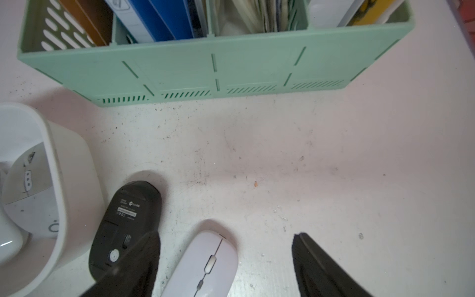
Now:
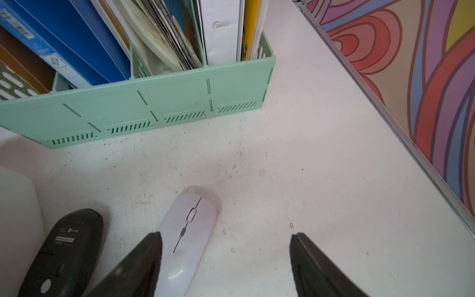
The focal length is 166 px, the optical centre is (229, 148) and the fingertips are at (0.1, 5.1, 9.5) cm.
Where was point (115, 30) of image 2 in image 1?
out of view
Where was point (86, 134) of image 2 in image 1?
[138, 96]
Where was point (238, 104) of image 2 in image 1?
[320, 81]
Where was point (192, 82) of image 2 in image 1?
[282, 48]
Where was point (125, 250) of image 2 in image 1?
[181, 227]
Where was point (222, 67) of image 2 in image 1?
[332, 32]
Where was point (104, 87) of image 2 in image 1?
[173, 45]
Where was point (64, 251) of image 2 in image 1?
[127, 224]
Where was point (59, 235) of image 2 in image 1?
[120, 206]
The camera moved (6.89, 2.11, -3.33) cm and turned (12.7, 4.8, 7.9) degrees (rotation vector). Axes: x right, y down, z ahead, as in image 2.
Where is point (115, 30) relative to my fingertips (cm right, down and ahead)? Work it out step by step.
Match in image 1: out of view, so can't triangulate
Depth ≈ 18.8 cm
Right of the camera ≈ -12.9 cm
Down from the camera ≈ -12.5 cm
From the fingertips = (right, down, depth) - fingertips = (-12.9, -12.5, 18.8) - (0.1, 5.1, 9.5) = (-13.0, -17.6, 9.3) cm
Would the fingertips close on that exact spot? no
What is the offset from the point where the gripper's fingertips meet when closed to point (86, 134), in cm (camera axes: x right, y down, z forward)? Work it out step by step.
Match in image 1: (138, 96)
Lens distortion: small
Without the rotation = (138, 96) rotated by (-12.7, -4.8, -7.9) degrees = (119, 147)
Disparity in x = 119 - 86 = 33 px
Pixels from centre = 119 - 229 = -110 px
Depth = (focal length * move right - pixels from centre * move ahead) / disparity = (166 * 6.89 - (-110) * (-3.33)) / 33 = (1143.74 - 366.3) / 33 = 777.44 / 33 = 23.6 cm
Right of the camera ≈ -20.4 cm
Down from the camera ≈ -1.8 cm
From the fingertips = (right, down, depth) - fingertips = (-20.4, -1.8, 23.6) - (0.1, 5.1, 9.5) = (-20.5, -6.9, 14.1) cm
Would the fingertips close on that exact spot? no
